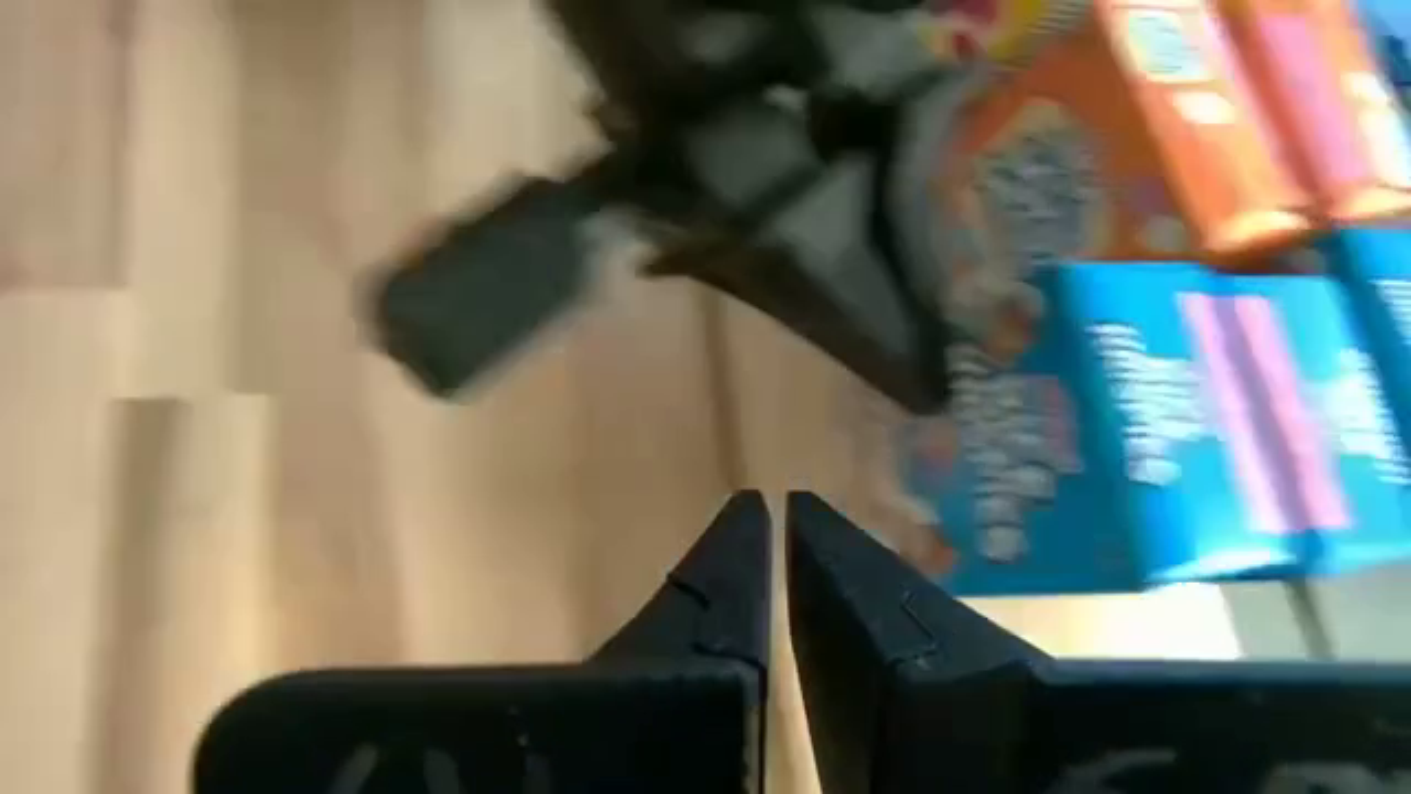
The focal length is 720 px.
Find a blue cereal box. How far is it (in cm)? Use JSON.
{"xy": [1094, 475], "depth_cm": 15.1}
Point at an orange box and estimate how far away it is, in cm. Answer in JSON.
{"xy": [1301, 40], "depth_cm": 20.1}
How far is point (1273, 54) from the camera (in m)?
0.200
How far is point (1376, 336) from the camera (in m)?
0.182
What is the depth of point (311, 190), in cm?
27.5
